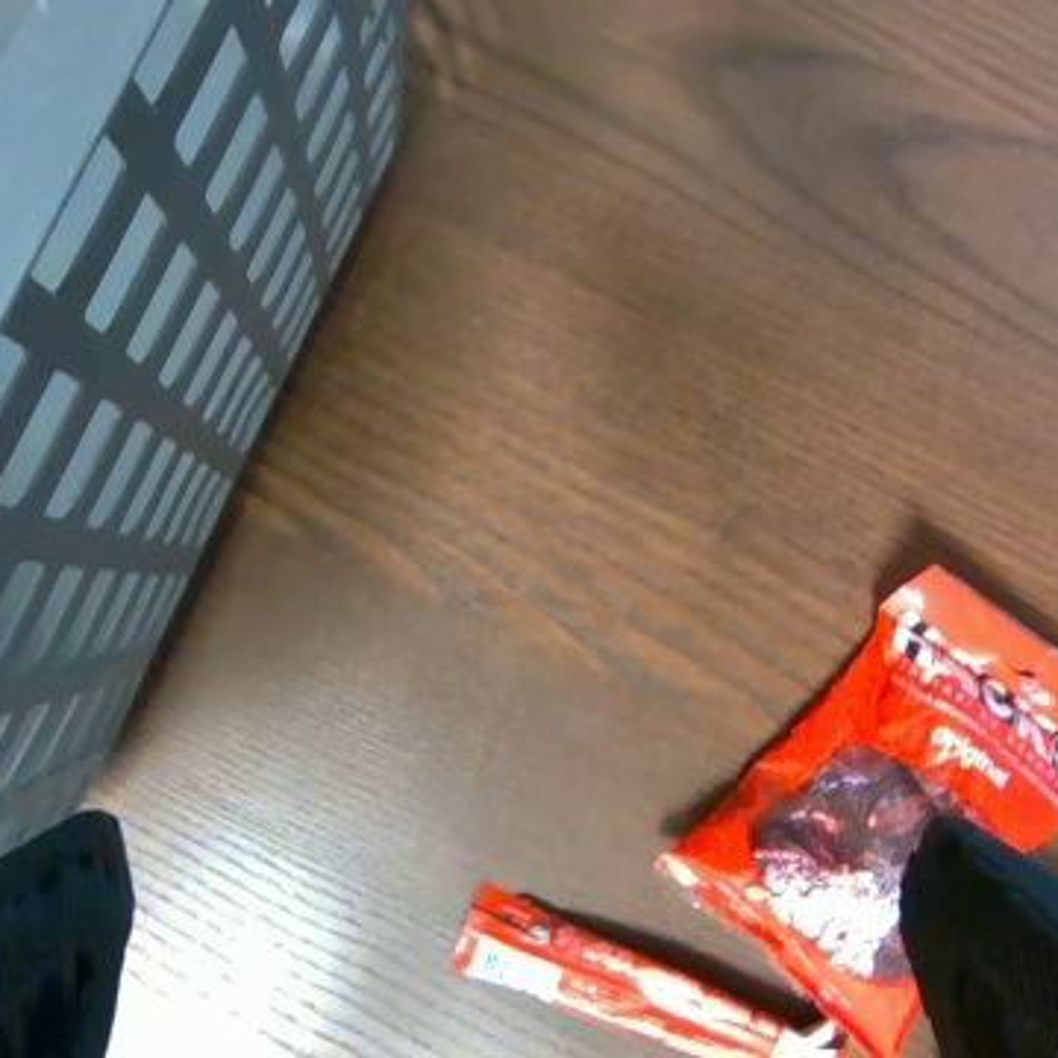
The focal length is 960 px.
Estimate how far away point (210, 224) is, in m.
0.21
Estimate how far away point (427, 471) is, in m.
0.39
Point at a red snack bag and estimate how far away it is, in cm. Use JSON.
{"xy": [962, 724], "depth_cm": 34.8}
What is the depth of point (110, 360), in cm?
18.8
